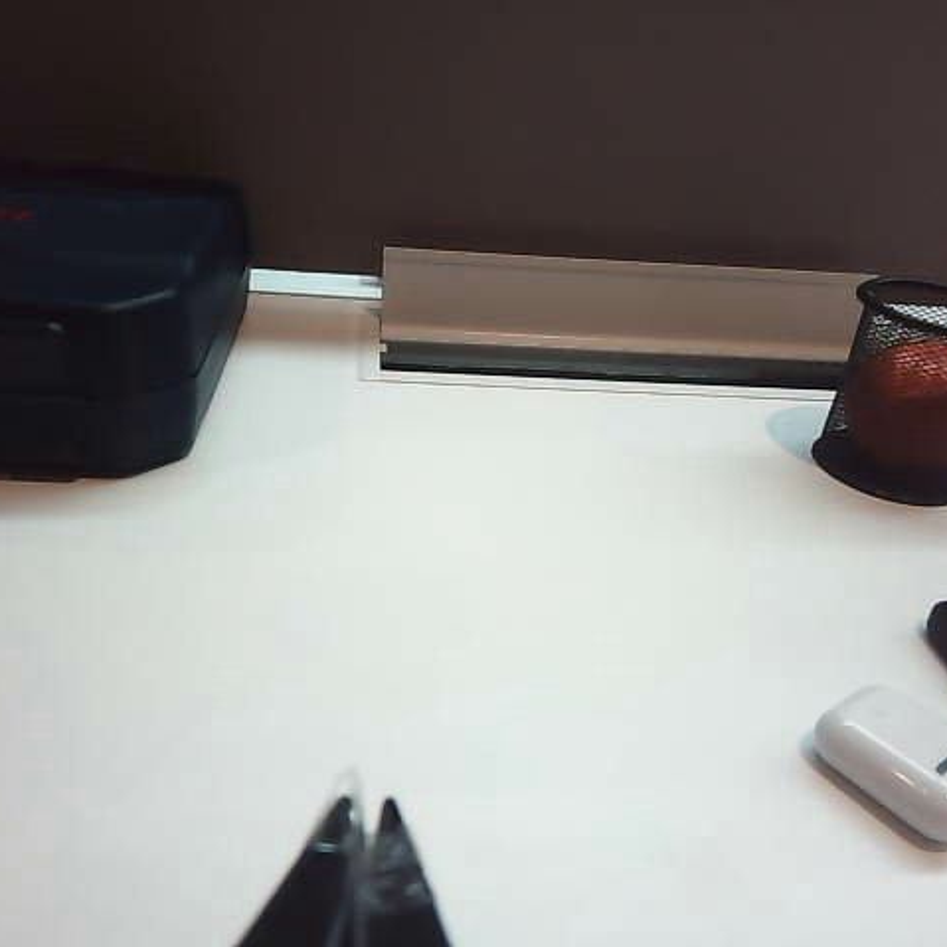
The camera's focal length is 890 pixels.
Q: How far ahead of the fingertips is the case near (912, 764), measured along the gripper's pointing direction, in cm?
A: 14.5 cm.
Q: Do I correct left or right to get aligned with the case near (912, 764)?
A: Right.
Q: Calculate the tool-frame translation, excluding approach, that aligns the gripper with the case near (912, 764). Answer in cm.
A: 15.6 cm right and 14.2 cm down.
